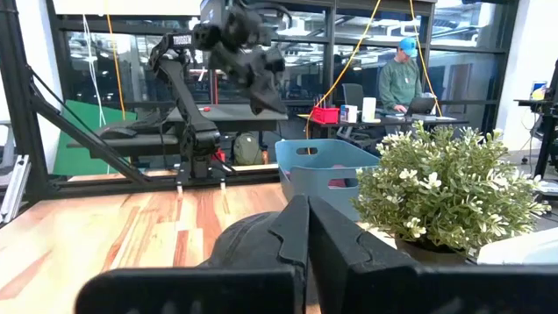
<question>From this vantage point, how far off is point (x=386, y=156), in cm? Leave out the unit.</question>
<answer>34.1</answer>
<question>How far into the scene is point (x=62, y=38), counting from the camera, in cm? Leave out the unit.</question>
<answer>300.7</answer>
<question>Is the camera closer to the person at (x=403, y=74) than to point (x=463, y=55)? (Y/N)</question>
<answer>Y</answer>
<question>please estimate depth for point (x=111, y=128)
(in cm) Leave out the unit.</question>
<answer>106.5</answer>
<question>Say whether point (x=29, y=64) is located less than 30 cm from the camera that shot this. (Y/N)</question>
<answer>N</answer>
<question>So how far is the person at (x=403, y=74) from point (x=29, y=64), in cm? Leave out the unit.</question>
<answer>327.8</answer>
